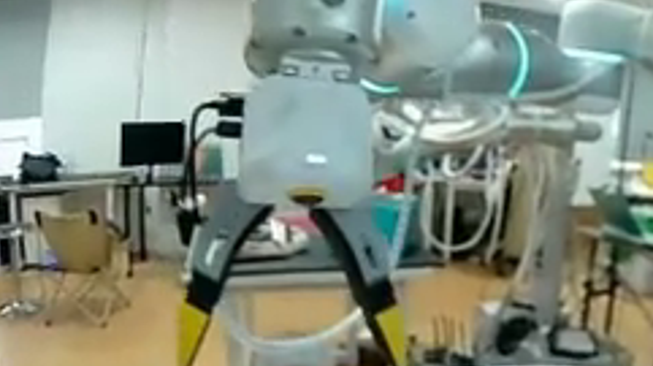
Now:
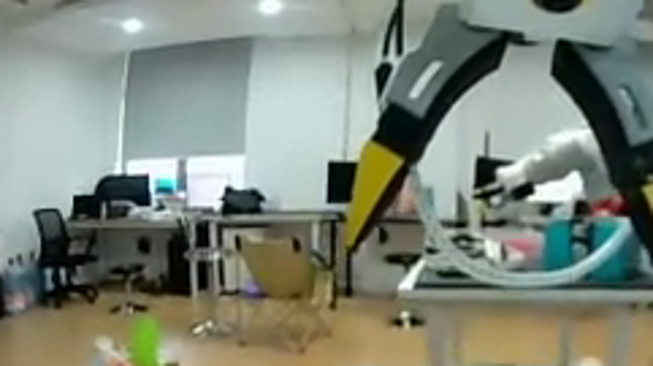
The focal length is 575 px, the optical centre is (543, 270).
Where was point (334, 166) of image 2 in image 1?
[128, 127]
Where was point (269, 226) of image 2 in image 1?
[65, 194]
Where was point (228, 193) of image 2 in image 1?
[26, 160]
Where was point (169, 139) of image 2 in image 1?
out of view
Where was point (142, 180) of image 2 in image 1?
out of view
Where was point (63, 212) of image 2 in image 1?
out of view
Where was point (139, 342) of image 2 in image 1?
out of view
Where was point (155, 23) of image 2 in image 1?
out of view
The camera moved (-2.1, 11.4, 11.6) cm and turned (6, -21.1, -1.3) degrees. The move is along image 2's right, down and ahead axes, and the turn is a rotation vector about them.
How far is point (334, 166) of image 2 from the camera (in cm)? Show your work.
Same point in image 1: (128, 127)
Lens distortion: too large to triangulate
Depth: about 447.8 cm
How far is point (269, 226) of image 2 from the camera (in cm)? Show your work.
Same point in image 1: (65, 194)
Lens distortion: too large to triangulate
Depth: about 461.4 cm
